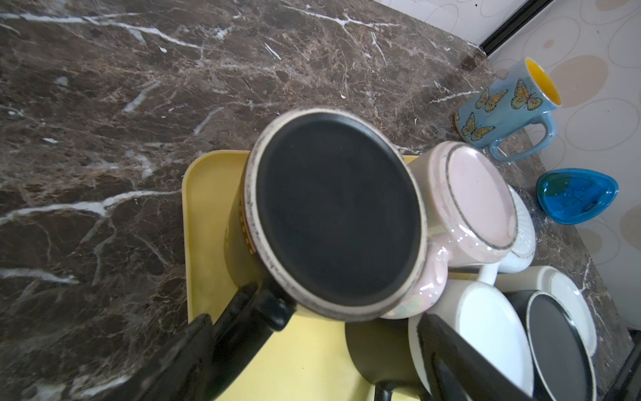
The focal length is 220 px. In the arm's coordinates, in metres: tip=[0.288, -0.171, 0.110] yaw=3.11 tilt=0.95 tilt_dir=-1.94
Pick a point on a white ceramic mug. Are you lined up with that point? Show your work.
White ceramic mug: pixel (539, 277)
Spot straight below the gripper: (261, 320)
Error right in the picture: about 0.255 m
Error up in the picture: about 0.031 m
Picture right, in the arm's axes = (cos(yaw), sin(yaw)) = (cos(3.11), sin(3.11)) = (-1.000, 0.032)
Picture up, in the arm's axes = (-sin(yaw), cos(yaw)) = (-0.032, -1.000)
Move = error right * picture right + error up * picture up = 0.255 * (-1.000, 0.032) + 0.031 * (-0.032, -1.000) = (-0.256, -0.023) m
Goal = tip + move = (0.288, -0.171) + (-0.256, -0.023) = (0.032, -0.194) m
Length of the move = sqrt((-0.256)^2 + (-0.023)^2) = 0.257 m
Lined up (within 0.02 m)? 0.257 >= 0.02, so no
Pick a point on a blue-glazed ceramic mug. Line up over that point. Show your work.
Blue-glazed ceramic mug: pixel (517, 102)
Spot straight below the gripper: (261, 320)
Error right in the picture: about 0.332 m
Error up in the picture: about 0.264 m
Picture right, in the arm's axes = (cos(yaw), sin(yaw)) = (cos(3.11), sin(3.11)) = (-1.000, 0.032)
Picture up, in the arm's axes = (-sin(yaw), cos(yaw)) = (-0.032, -1.000)
Move = error right * picture right + error up * picture up = 0.332 * (-1.000, 0.032) + 0.264 * (-0.032, -1.000) = (-0.340, -0.253) m
Goal = tip + move = (0.288, -0.171) + (-0.340, -0.253) = (-0.052, -0.424) m
Length of the move = sqrt((-0.340)^2 + (-0.253)^2) = 0.424 m
Lined up before moving (within 0.02 m)? 0.424 >= 0.02, so no
